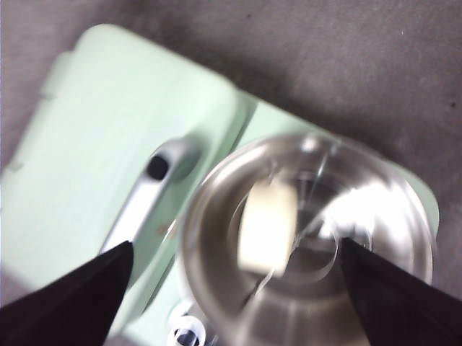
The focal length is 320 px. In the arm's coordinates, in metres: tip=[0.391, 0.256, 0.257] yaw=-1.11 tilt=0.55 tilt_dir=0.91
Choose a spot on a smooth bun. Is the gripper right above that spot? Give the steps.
Smooth bun: at (266, 225)
Where the gripper would land: (273, 233)
Error right in the picture ≈ -0.004 m
Error up in the picture ≈ 0.005 m
Picture right, in the arm's axes = (cos(yaw), sin(yaw)) = (cos(-1.11), sin(-1.11)) = (0.445, -0.896)
Picture up, in the arm's axes = (-sin(yaw), cos(yaw)) = (0.896, 0.445)
Move = error right × picture right + error up × picture up = -0.004 × (0.445, -0.896) + 0.005 × (0.896, 0.445) = (0.003, 0.006) m
Target = tip + move = (0.391, 0.256) + (0.003, 0.006) = (0.394, 0.262) m
Length of the move = √(0.003² + 0.006²) = 0.007 m
Lined up (within 0.02 m)? 0.007 < 0.02, so yes
